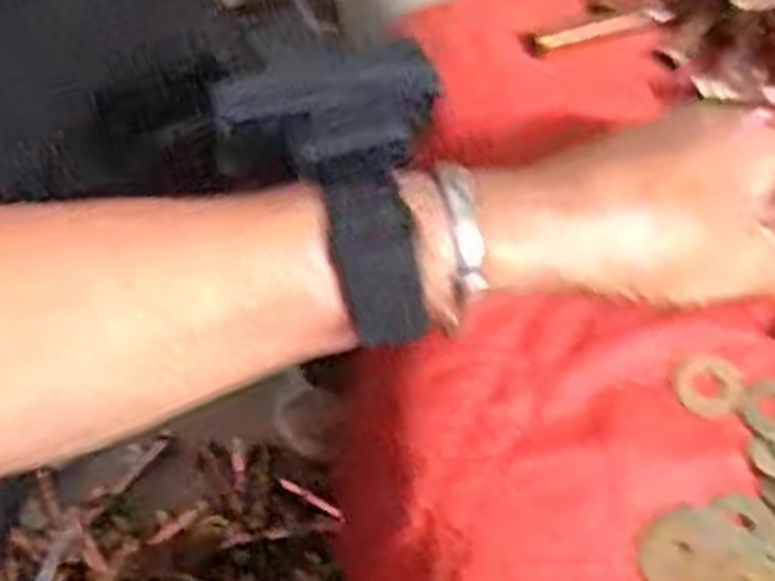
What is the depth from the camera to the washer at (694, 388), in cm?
37.0
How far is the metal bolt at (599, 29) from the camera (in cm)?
43.6
